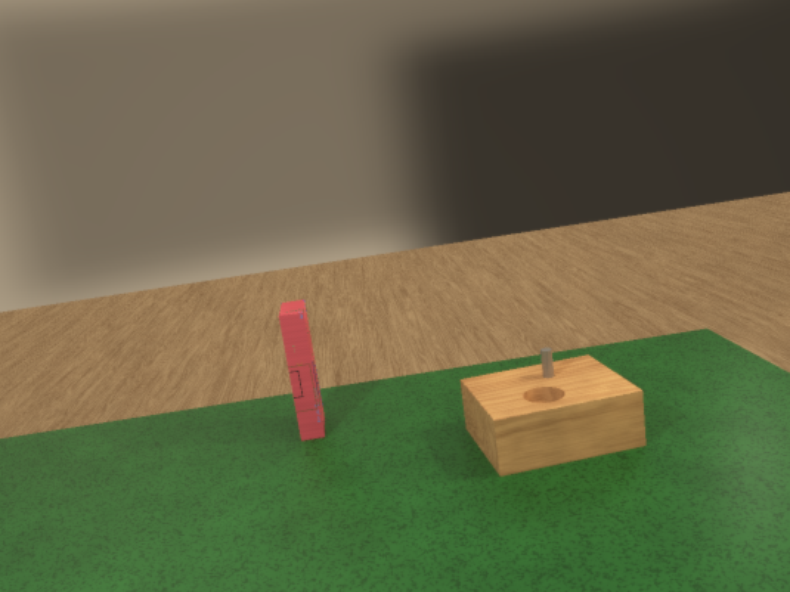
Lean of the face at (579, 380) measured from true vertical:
90°
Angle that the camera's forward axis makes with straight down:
77°
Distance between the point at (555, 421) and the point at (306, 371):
9 inches
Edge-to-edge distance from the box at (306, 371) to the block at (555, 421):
5 inches
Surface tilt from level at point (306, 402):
90°
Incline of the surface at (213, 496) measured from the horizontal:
0°
